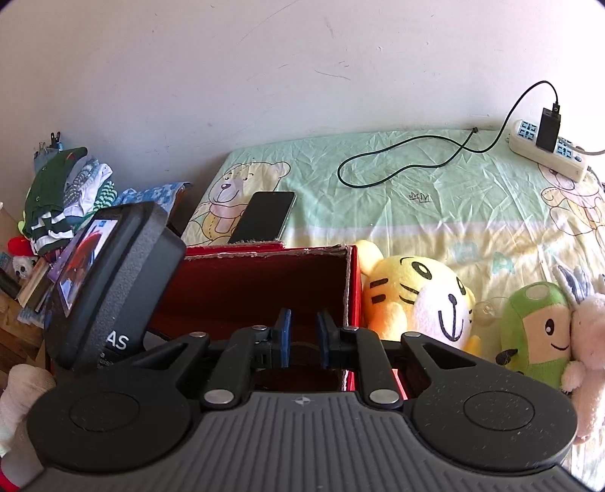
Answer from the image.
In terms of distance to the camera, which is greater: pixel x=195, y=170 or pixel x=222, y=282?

Pixel x=195, y=170

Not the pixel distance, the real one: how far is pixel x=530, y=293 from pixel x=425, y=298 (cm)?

Roughly 11.2 cm

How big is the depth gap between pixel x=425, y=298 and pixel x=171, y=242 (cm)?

Roughly 7.5 cm

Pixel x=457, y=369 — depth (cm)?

Roughly 6.1 cm

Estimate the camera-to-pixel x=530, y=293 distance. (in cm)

Roughly 18.6 cm

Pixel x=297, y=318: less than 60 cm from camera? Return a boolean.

True

